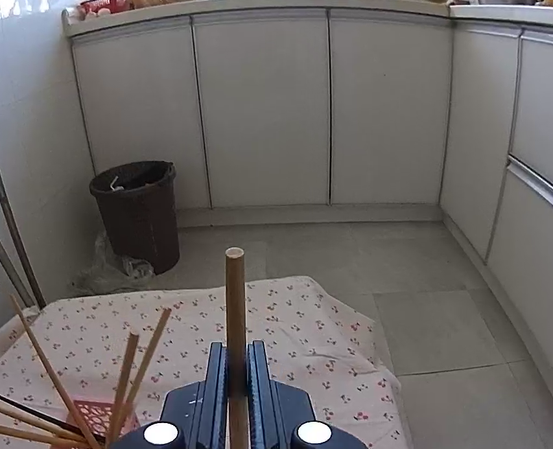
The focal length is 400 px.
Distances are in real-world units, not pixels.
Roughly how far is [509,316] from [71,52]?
4.971 feet

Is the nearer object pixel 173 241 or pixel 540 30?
pixel 540 30

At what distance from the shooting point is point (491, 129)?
3.115 feet

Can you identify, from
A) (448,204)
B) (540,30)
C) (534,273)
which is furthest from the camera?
(448,204)

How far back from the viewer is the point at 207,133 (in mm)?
1232

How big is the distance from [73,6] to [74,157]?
0.526 m

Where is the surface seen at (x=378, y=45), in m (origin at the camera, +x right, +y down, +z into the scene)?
(0.319, -0.546, 1.107)

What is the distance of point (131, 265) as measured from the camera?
107.0 cm

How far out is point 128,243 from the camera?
1.094 m

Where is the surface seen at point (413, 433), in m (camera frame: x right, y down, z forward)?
(0.278, 0.399, 0.671)

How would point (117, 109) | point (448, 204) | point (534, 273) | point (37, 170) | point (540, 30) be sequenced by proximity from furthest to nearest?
point (448, 204), point (117, 109), point (37, 170), point (534, 273), point (540, 30)

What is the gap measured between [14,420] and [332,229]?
3.771ft

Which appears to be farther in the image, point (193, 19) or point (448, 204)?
point (448, 204)

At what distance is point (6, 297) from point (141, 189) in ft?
1.474

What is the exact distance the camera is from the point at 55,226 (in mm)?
1011

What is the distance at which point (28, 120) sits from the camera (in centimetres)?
87.7

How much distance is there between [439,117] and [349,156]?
1.102 feet

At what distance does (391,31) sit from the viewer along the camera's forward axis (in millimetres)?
1086

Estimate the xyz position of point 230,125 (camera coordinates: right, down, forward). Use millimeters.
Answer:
(-140, -312, 1222)

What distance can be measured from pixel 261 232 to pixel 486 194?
74.9cm

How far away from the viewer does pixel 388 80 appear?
115.8 centimetres

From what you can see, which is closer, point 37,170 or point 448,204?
point 37,170

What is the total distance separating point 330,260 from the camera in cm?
122.1
